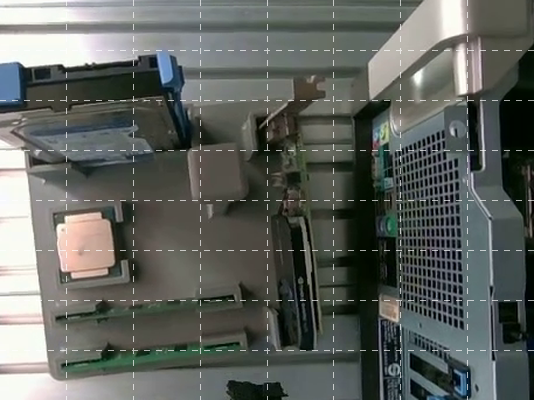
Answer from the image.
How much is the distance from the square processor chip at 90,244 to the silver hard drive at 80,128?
Approximately 4.7 in.
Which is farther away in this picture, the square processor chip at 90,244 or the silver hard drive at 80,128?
The square processor chip.
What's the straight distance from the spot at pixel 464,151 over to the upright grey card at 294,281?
Approximately 5.0 in.
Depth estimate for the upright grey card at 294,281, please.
Approximately 11.8 in.
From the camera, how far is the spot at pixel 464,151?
Approximately 9.6 in.
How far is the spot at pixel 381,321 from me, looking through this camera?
Approximately 14.5 in.
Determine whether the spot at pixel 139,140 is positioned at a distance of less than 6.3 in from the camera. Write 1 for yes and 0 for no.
0
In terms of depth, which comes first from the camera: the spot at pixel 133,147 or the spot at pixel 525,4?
The spot at pixel 525,4.
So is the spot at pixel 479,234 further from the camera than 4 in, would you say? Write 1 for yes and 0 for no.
1
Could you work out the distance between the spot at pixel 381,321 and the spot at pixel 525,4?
Approximately 9.3 in.
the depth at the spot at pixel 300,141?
Approximately 12.0 in.
